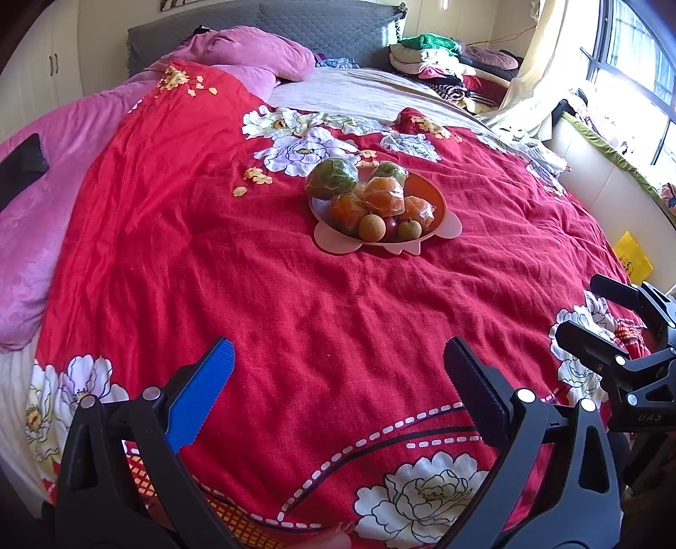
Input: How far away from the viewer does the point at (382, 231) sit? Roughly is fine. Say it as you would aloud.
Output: Twenty-four centimetres.
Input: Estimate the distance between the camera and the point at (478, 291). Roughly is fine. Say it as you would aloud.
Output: Twenty-one centimetres.
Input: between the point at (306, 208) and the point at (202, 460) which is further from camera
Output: The point at (306, 208).
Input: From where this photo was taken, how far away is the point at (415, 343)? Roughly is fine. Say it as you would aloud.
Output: Eighteen centimetres.
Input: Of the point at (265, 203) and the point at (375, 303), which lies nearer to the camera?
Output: The point at (375, 303).
